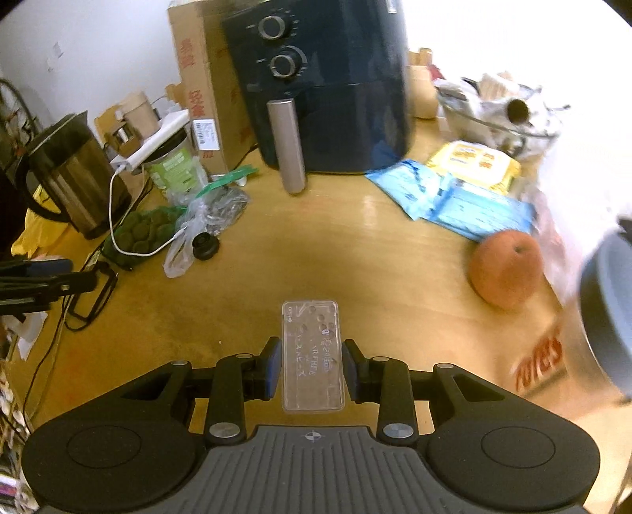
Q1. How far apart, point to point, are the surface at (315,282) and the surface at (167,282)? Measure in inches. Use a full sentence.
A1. The real-world distance between the surface at (315,282) and the surface at (167,282) is approximately 8.4 inches.

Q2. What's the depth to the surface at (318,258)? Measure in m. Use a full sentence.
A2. Along the camera's viewing axis, the surface at (318,258) is 0.354 meters out.

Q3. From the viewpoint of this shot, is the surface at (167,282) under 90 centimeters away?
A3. Yes

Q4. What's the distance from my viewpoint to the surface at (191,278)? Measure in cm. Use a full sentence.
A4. The surface at (191,278) sits 37.8 centimeters from the camera.

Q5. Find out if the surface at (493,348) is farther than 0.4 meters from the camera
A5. No

